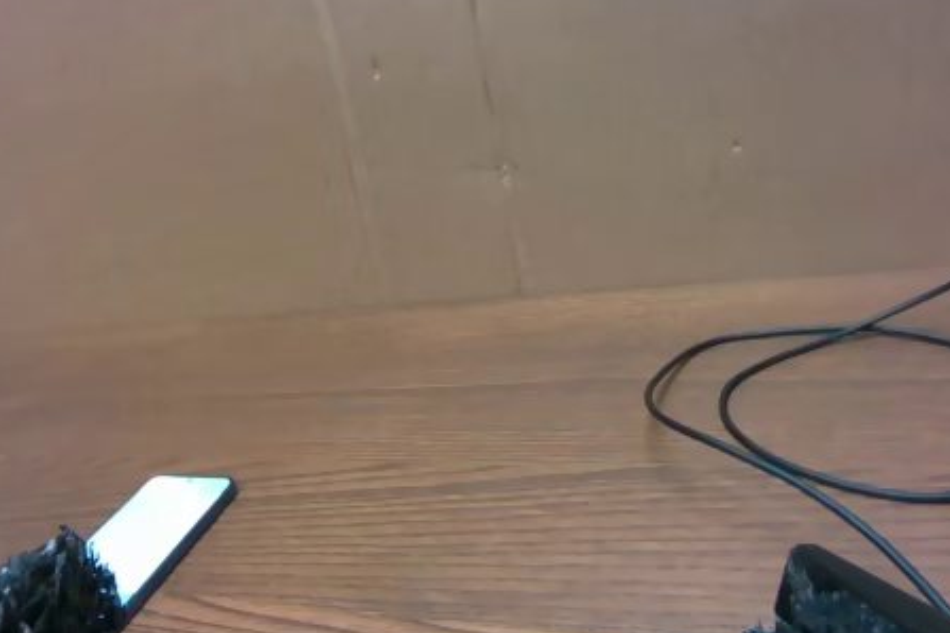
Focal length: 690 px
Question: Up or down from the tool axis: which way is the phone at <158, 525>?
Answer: down

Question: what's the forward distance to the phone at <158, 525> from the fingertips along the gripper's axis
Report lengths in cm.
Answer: 26.9

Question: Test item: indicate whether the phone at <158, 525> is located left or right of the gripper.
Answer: left

